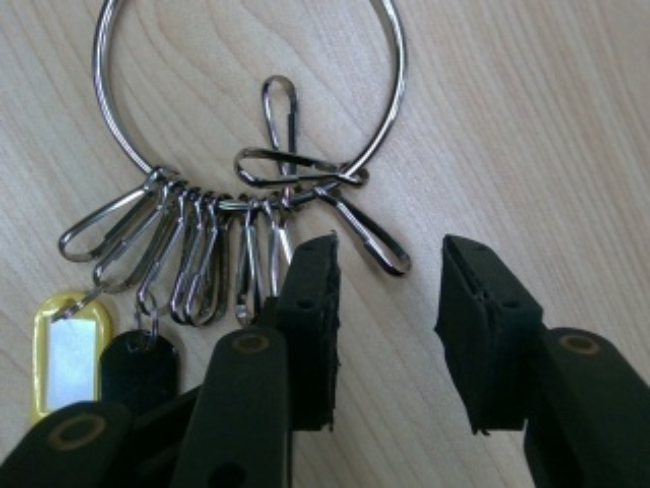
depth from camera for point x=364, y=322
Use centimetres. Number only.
13.6
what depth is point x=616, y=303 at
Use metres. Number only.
0.135
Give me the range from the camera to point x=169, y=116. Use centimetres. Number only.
13.1
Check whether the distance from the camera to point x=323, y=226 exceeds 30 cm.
No
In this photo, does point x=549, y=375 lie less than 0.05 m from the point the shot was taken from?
No
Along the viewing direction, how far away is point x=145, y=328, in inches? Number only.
5.3
